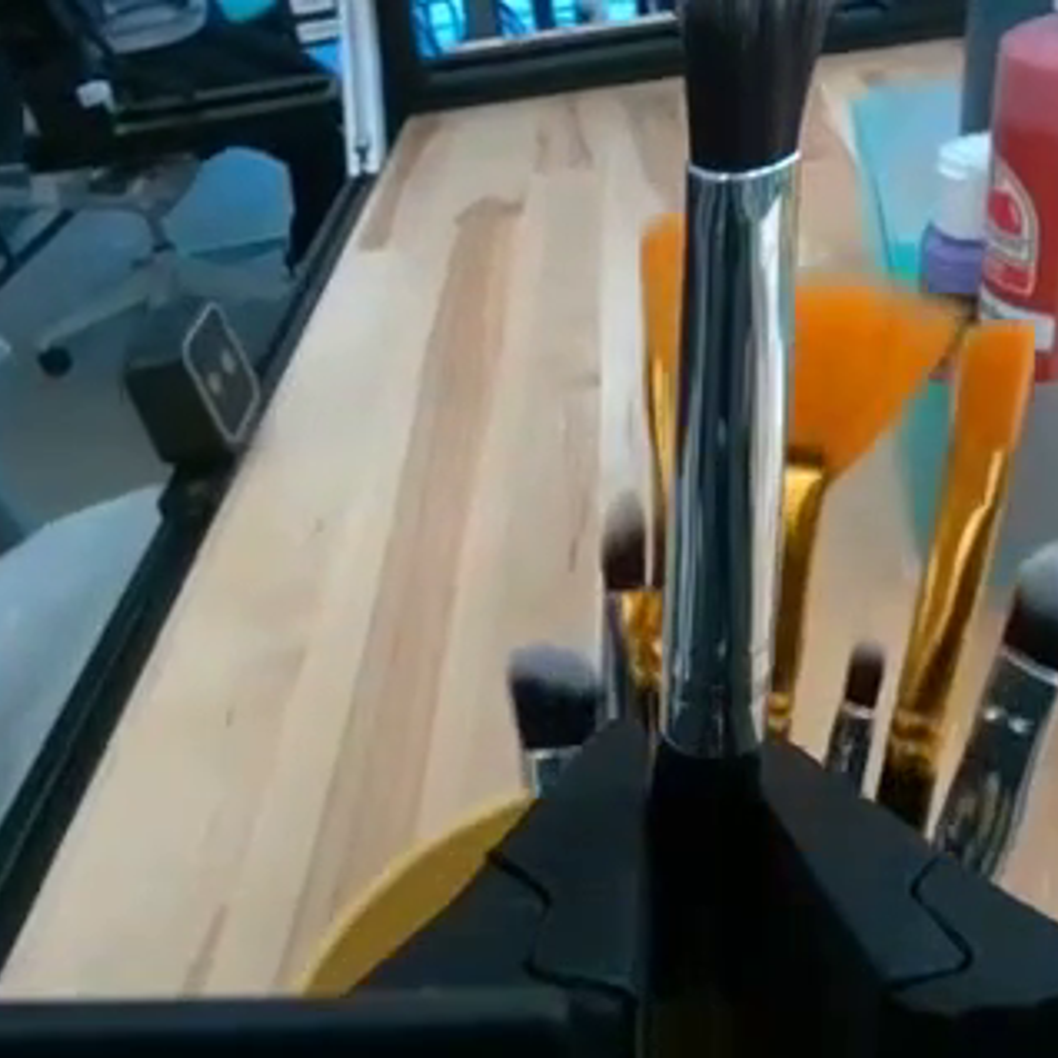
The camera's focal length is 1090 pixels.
Question: Rotate the picture 90 degrees anticlockwise: which edge, top or bottom, is the silver ferrule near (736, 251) now closer to? Return JSON.
Answer: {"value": "top"}

Question: Suppose the silver ferrule gets nudged to the right in the picture; would it end up more centred? Return JSON.
Answer: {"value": "no"}

